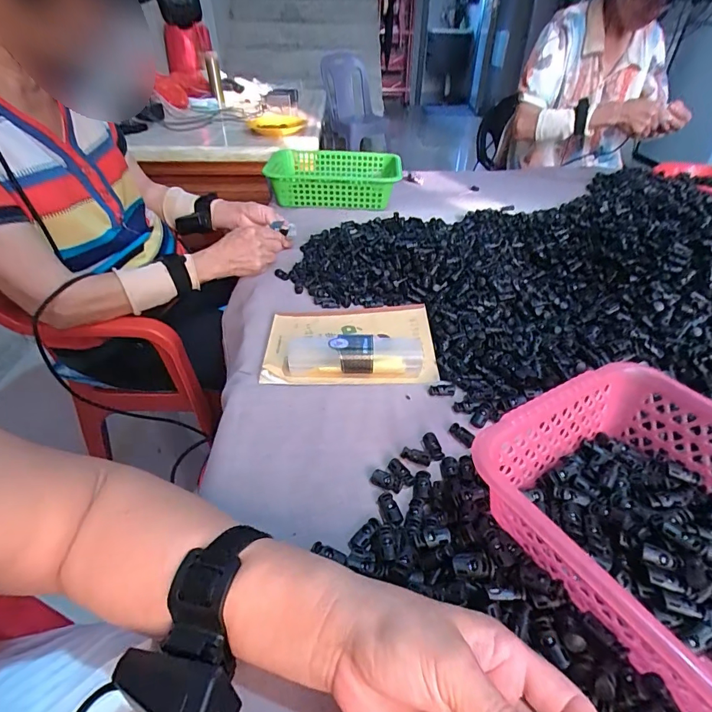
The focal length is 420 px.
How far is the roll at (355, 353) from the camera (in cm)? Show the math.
Edge pixels: (286, 353), (424, 355)
True size ≈ 16.1 cm
Apparent size = √((424 - 286)² + (355 - 353)²) = 138 px
Depth = focal length · true size / apparent size = 420 · 16.1 / 138 = 49.0 cm
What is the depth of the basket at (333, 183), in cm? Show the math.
Edge pixels: (262, 173), (402, 179)
True size ≈ 32.3 cm
Apparent size = √((402 - 262)² + (179 - 173)²) = 140 px
Depth = focal length · true size / apparent size = 420 · 32.3 / 140 = 96.9 cm
